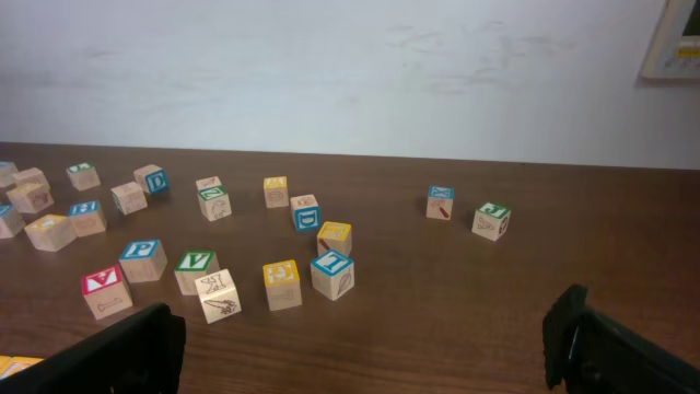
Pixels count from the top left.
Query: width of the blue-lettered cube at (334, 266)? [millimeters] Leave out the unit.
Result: 43
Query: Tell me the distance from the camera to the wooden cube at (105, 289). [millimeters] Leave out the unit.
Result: 314
